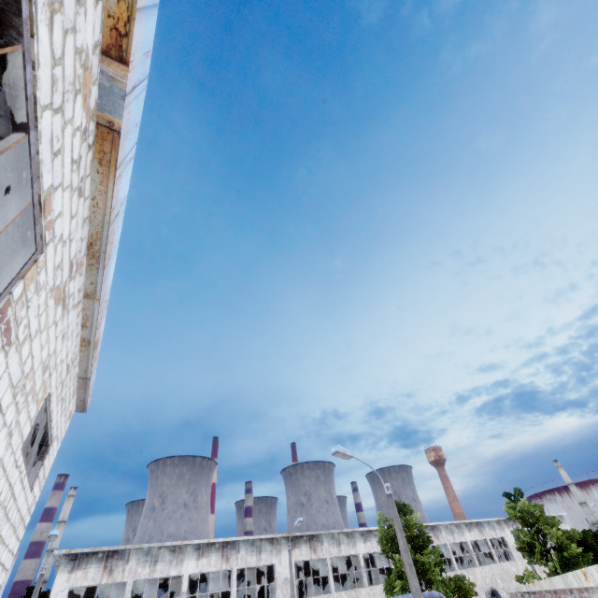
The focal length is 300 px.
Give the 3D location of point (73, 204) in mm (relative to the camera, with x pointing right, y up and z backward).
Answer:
(-3066, 1289, -4062)

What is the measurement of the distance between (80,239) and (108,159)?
1411 millimetres

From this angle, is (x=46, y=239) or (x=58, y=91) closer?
(x=58, y=91)

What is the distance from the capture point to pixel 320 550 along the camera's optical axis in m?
30.2

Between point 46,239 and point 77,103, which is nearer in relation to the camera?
point 77,103

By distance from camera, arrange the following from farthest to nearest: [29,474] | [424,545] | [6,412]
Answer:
[424,545] → [29,474] → [6,412]

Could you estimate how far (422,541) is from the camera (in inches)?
655

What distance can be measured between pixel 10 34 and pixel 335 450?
13.7 m

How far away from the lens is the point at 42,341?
14.6ft

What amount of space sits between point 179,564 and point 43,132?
32.7m

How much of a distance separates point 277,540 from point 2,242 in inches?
1339

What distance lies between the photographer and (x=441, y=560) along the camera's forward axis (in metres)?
16.3

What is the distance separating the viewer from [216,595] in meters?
26.5

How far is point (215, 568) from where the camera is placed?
25406 mm

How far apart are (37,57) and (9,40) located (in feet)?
0.62

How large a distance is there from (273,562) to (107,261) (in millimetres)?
33266

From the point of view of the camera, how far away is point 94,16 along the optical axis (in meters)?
3.11

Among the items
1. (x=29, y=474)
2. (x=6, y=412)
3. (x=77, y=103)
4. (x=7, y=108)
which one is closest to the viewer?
(x=7, y=108)

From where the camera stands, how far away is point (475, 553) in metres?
38.6

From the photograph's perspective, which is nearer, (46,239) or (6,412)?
(46,239)

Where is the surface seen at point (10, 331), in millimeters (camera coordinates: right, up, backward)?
(-3201, -358, -3320)

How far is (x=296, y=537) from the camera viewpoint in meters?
29.9

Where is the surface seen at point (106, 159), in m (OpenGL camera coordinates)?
(-2.78, 2.03, -4.34)
